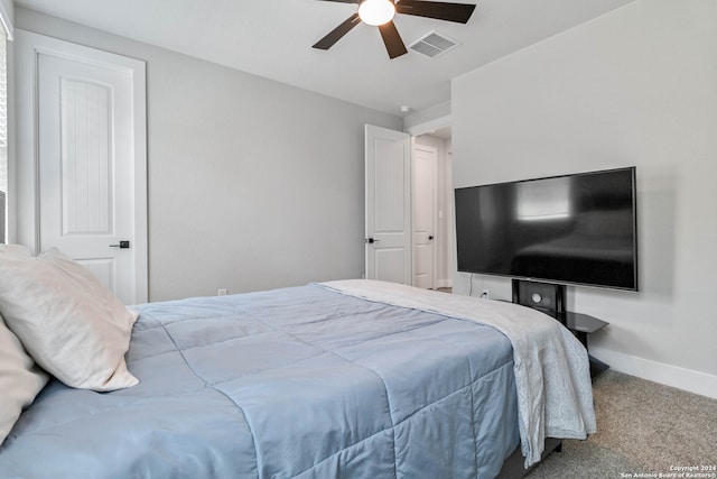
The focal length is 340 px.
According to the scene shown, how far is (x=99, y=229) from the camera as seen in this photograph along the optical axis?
2.79 meters

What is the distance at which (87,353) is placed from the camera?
848 mm

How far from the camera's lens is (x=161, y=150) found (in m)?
3.02

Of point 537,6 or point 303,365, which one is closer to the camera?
point 303,365

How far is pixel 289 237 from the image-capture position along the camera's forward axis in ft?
12.5

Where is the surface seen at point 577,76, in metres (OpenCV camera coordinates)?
(1.78, -1.32, 2.79)

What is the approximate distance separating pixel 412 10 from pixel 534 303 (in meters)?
2.44

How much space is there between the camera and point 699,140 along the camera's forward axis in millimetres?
2232

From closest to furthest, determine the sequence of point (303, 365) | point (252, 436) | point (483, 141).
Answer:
1. point (252, 436)
2. point (303, 365)
3. point (483, 141)

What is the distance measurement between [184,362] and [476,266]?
275 centimetres

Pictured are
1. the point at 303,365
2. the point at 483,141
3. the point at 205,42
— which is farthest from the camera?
the point at 483,141

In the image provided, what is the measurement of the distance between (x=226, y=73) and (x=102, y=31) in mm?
976

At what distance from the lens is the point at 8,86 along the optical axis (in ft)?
7.68

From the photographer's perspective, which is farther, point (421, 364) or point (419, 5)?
point (419, 5)

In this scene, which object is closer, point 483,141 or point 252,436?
point 252,436

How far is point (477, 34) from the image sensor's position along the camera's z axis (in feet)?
9.28

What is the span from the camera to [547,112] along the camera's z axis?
2977mm

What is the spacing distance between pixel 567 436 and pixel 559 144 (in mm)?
2393

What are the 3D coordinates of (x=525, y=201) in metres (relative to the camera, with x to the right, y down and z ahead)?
(1.39, -0.32, 2.85)

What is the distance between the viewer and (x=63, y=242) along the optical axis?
8.67ft

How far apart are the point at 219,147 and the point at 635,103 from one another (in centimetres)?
347

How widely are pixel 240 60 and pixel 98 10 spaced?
1.07 metres

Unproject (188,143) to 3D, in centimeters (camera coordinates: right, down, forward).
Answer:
(-156, -88, 316)
